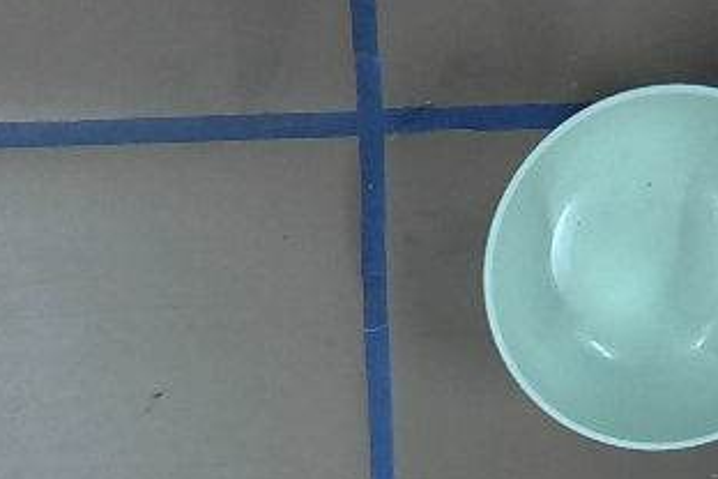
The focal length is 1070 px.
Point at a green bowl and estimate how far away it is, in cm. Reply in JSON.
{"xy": [668, 272], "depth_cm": 43.6}
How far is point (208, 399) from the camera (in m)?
0.449
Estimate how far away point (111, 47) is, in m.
0.416
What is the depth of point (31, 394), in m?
0.446
